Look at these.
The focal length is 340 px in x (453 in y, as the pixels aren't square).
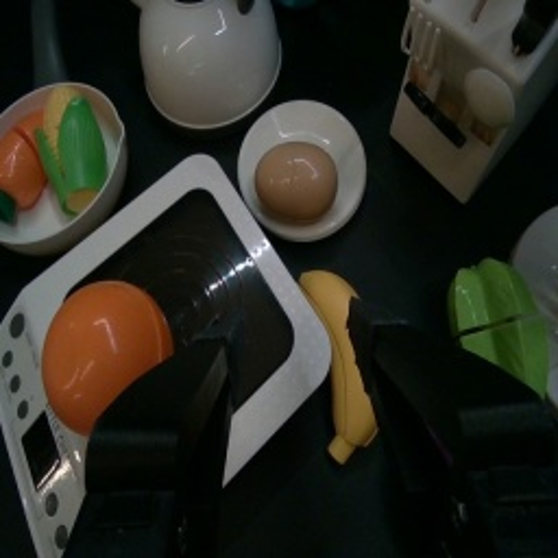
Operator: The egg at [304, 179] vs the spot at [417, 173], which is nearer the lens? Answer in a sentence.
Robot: The closer one is the egg at [304, 179].
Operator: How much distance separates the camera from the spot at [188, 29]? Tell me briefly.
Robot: About 23 cm from the camera.
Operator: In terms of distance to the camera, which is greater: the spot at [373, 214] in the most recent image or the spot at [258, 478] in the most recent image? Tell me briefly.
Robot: the spot at [373, 214] in the most recent image
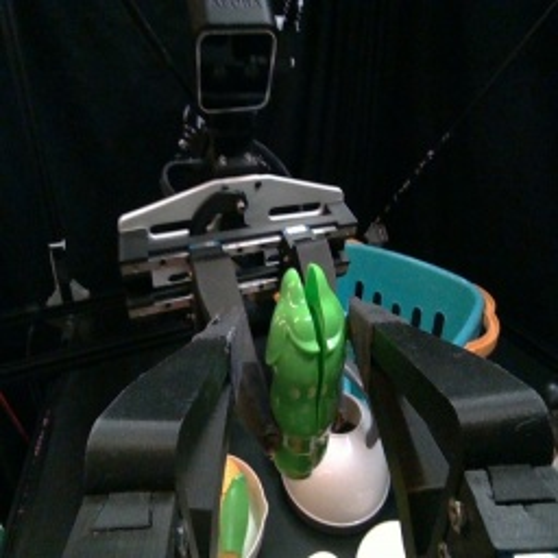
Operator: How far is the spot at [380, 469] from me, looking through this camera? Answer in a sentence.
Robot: It's roughly 33 cm from the lens.
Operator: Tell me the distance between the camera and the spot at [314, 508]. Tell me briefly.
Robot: 32 cm, roughly.
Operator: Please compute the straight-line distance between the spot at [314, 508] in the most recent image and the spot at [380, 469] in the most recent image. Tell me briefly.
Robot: ~7 cm
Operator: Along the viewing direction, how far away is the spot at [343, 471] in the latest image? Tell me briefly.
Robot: Around 32 cm.
